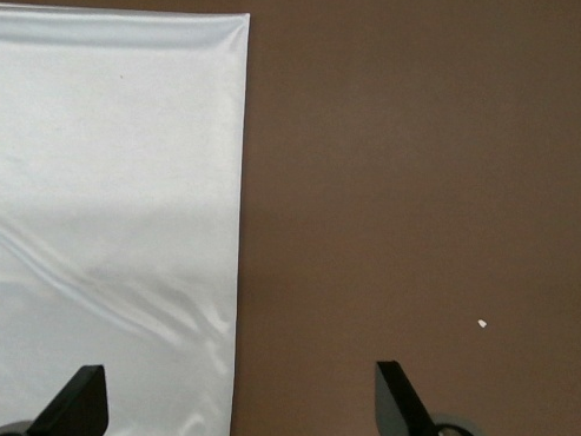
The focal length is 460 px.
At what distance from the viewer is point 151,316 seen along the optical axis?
46.5 centimetres

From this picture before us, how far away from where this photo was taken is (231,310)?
1.533ft

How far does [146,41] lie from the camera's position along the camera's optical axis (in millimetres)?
429

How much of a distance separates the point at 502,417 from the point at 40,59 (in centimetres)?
59.4

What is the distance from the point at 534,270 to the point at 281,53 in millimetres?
332

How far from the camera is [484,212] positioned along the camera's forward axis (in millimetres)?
458

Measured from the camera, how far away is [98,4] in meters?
0.426

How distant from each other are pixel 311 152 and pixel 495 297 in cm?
23.7

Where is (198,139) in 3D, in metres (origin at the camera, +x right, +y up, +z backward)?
(-0.090, 0.077, -0.441)

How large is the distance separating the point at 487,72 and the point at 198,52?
27.9 cm

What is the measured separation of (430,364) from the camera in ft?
1.570

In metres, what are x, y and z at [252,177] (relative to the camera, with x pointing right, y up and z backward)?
(-0.038, 0.040, -0.449)

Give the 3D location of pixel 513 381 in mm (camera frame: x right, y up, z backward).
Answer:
(230, -169, -483)

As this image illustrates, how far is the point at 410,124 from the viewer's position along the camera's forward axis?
1.458 feet

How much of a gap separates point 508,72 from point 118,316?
456 mm

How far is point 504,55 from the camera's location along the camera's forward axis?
0.438 meters

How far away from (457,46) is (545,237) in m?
0.208

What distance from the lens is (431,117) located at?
44.4 centimetres
